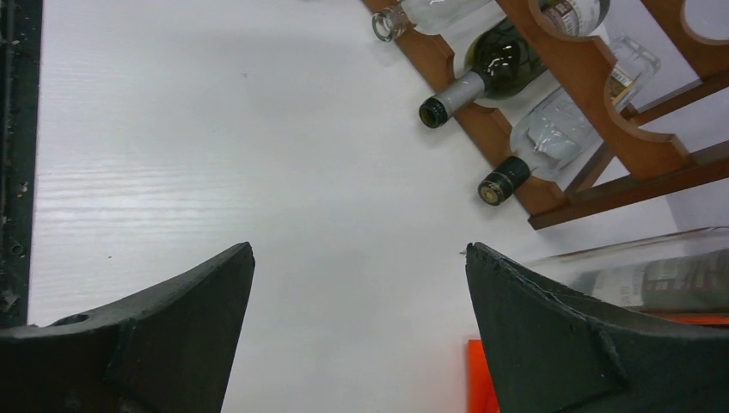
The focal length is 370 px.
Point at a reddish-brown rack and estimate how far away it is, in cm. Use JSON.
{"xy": [666, 169], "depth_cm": 28.2}
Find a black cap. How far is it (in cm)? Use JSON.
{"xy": [510, 175], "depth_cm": 35.0}
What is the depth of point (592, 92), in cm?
28.7
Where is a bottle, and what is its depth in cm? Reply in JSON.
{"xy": [507, 64], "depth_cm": 36.7}
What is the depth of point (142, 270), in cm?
25.6
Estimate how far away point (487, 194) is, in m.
0.354
